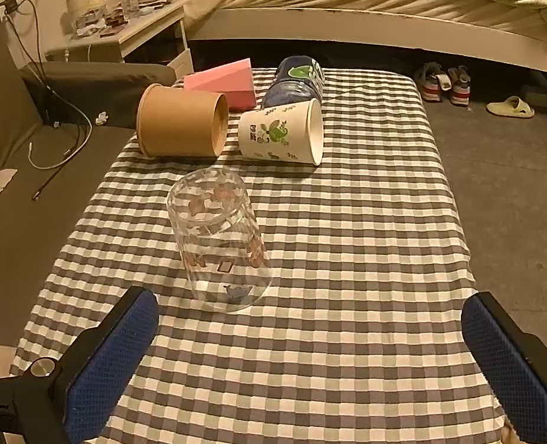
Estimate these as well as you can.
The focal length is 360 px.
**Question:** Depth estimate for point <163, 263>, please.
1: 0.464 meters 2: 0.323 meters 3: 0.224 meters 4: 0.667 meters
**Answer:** 2

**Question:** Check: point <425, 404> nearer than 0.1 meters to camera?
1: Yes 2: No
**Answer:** 2

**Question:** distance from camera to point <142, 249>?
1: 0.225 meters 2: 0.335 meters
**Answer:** 2

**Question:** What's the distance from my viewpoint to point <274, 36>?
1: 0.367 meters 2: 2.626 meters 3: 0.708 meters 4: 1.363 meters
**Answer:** 4

